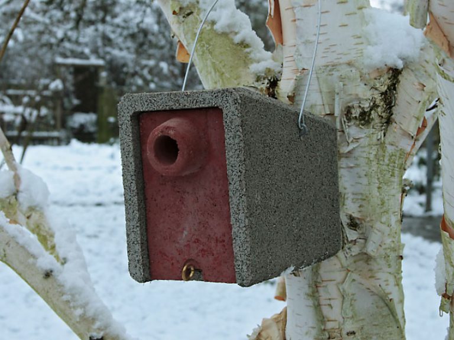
[request] Jaw opening for the red front panel in cm? Round it.
[reply] 10
[request] Depth to the round entrance hole, please. Use cm. Round it.
[reply] 96
[request] From this photo, how wide is the round entrance hole in cm? Round it.
[reply] 4
[request] Measure the red front panel for me, longest side. Use cm. Round it.
[reply] 20
[request] Quick one: depth of the red front panel in cm? Round it.
[reply] 97
